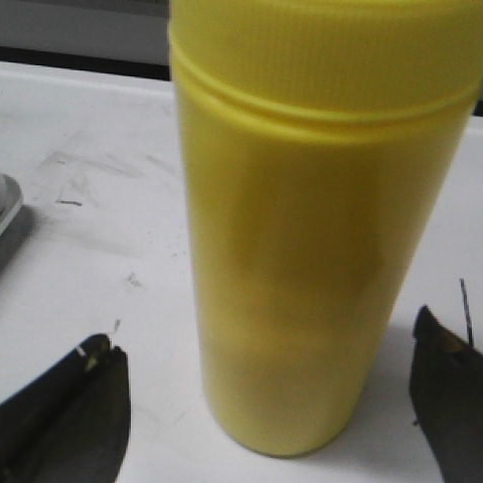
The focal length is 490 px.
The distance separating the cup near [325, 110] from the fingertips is 62 millimeters.
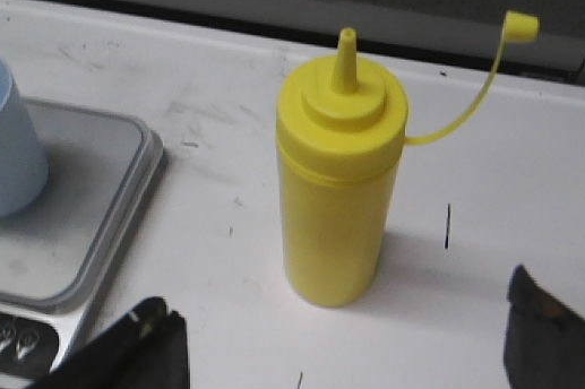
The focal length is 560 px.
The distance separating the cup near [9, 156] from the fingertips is 276 millimeters.
